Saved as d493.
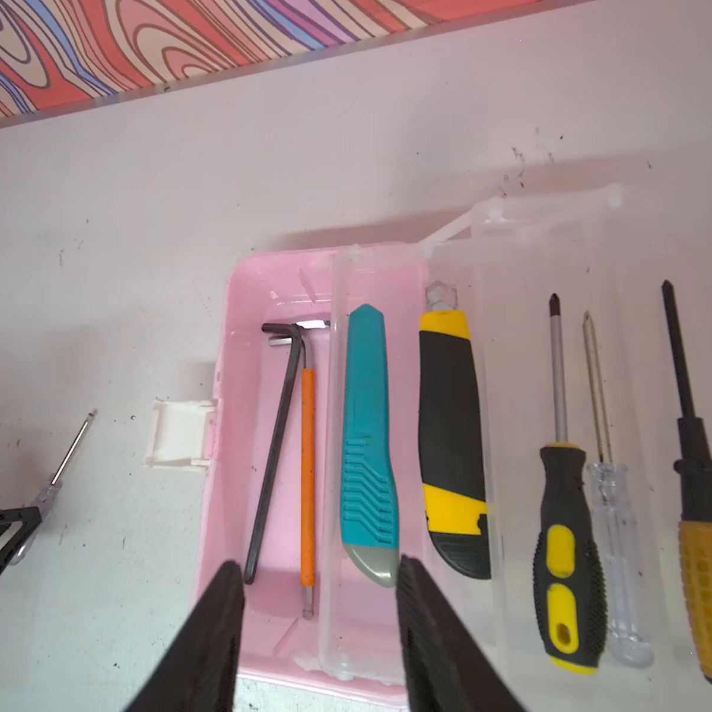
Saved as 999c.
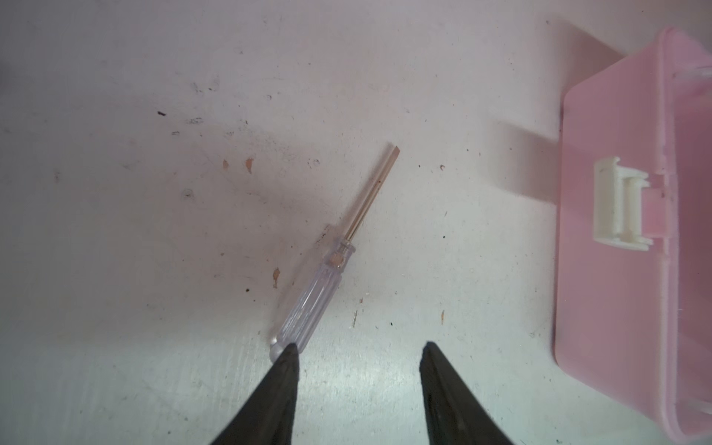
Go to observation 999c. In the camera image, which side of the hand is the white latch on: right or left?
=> right
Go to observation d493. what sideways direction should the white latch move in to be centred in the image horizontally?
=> right
